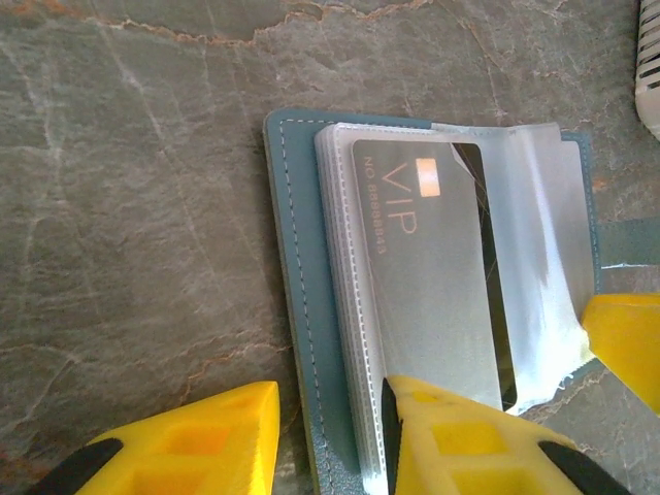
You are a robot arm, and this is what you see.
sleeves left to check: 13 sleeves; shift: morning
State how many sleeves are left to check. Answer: There are 13 sleeves left to check.
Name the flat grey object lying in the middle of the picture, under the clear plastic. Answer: It is a grey VIP card.
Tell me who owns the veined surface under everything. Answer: Can't tell from the photo.
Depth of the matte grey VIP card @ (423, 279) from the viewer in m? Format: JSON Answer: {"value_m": 0.111}
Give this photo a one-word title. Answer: Cardholder
